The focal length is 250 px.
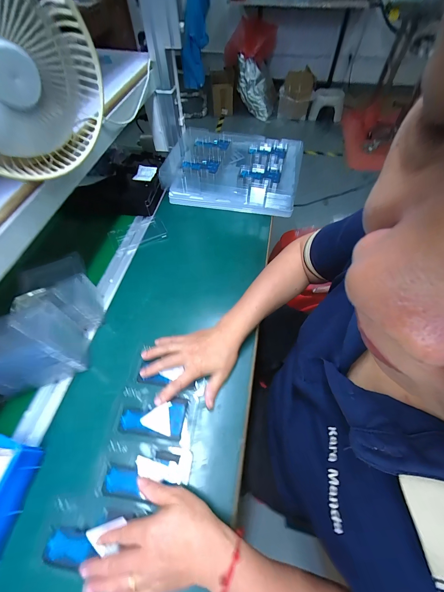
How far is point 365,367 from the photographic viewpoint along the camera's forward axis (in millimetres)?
233

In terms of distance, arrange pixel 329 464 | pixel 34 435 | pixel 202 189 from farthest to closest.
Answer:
1. pixel 202 189
2. pixel 34 435
3. pixel 329 464

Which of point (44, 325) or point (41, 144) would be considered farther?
point (44, 325)

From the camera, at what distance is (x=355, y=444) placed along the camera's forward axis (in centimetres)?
16.9

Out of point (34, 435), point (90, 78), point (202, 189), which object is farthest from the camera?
point (202, 189)

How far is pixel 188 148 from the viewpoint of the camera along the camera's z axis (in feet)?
2.424

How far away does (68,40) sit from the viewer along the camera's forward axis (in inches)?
11.56

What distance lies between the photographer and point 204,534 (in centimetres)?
28.0

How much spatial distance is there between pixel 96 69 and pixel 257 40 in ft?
6.382

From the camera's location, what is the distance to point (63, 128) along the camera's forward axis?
350 mm

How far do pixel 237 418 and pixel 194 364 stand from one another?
0.108 m

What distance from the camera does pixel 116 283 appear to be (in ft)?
1.729

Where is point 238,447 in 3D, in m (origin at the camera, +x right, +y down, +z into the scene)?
(0.025, 0.225, 0.370)

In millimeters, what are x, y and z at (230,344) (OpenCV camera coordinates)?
(14, 80, 406)

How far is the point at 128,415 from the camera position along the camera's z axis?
1.248ft

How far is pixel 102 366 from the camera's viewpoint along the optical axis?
1.396 feet

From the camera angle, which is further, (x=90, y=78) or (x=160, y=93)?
(x=160, y=93)

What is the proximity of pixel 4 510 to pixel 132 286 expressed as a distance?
0.365 meters

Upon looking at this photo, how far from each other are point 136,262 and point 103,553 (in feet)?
1.518

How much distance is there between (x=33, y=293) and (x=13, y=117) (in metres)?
0.251

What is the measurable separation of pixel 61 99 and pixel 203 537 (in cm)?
56.8

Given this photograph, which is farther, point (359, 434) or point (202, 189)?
point (202, 189)

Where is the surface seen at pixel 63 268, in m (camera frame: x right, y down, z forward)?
(-0.330, -0.058, 0.517)
